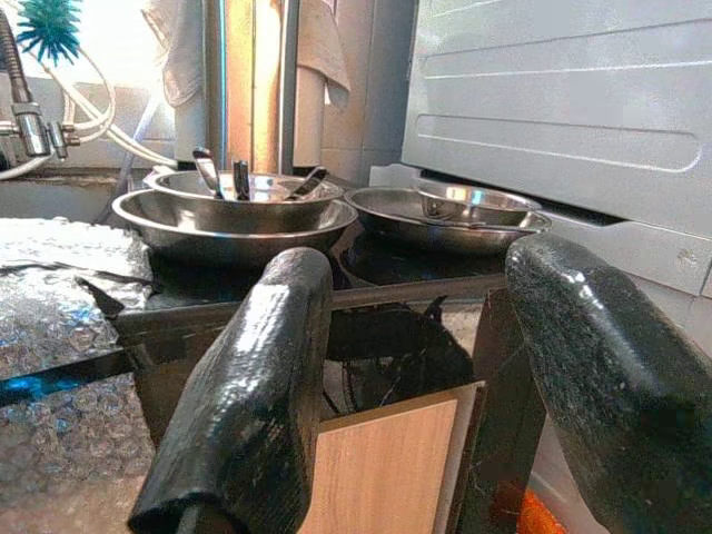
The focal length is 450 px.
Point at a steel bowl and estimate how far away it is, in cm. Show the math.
Position in the image: (224, 241)
Edge pixels: (130, 225), (339, 236)
Size in the image = √((339 - 130)² + (236 - 225)²) = 209 px
Real size ≈ 13.8 cm
Distance from the camera = focal length × real size / size in the image = 450 × 13.8 / 209 = 29.7 cm
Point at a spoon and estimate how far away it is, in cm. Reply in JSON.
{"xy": [208, 172], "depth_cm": 31.9}
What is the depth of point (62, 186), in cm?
60.5
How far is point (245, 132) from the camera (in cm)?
51.6
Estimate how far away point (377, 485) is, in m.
0.385
